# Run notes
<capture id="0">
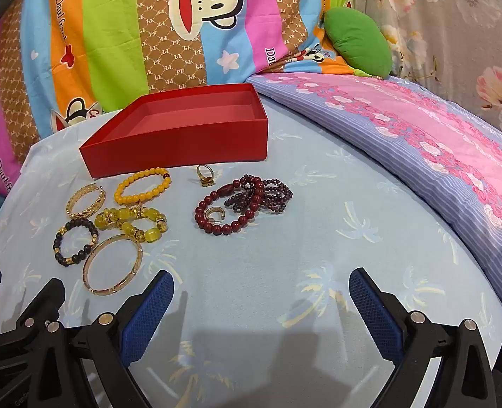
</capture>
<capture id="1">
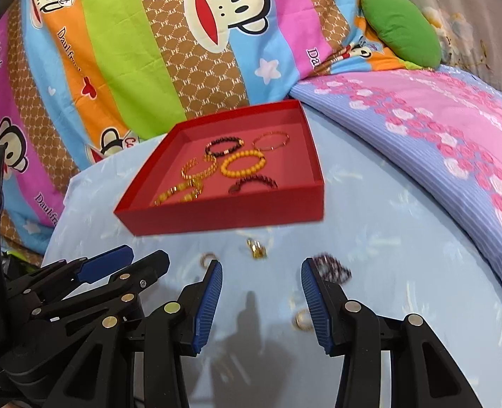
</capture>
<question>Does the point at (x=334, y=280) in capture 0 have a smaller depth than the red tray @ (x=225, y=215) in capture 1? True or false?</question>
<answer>true</answer>
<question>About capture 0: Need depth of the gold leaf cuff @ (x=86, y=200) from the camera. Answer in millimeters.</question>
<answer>210</answer>
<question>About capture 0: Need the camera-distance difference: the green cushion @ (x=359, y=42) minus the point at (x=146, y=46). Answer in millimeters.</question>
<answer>213</answer>
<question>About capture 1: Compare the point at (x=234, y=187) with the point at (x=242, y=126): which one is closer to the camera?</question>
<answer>point at (x=234, y=187)</answer>
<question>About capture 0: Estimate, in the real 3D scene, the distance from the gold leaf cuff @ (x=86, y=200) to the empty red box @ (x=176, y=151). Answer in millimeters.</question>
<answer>129</answer>
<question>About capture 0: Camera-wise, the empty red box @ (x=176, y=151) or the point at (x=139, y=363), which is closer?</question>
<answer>point at (x=139, y=363)</answer>
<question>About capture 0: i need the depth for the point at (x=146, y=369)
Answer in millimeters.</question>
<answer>92</answer>
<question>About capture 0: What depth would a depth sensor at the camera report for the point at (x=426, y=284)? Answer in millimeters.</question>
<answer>123</answer>
